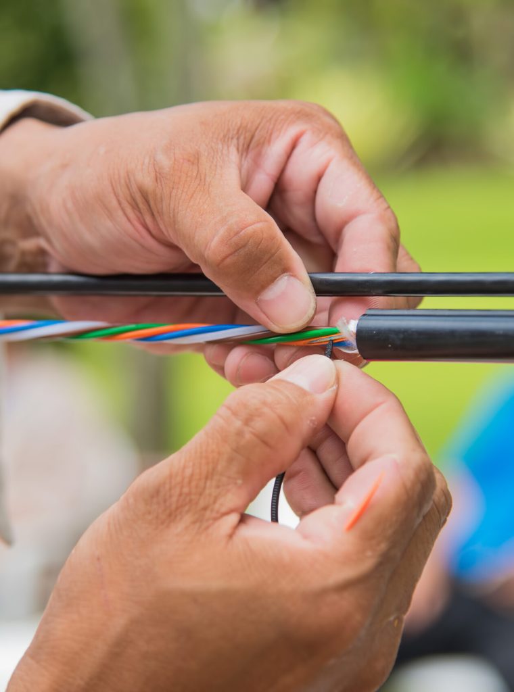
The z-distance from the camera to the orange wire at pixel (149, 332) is 435 mm.
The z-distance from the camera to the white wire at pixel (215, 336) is 429 mm.
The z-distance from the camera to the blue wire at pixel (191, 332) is 430 mm.
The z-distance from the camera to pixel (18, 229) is 537 mm.
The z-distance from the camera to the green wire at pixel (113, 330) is 441 mm.
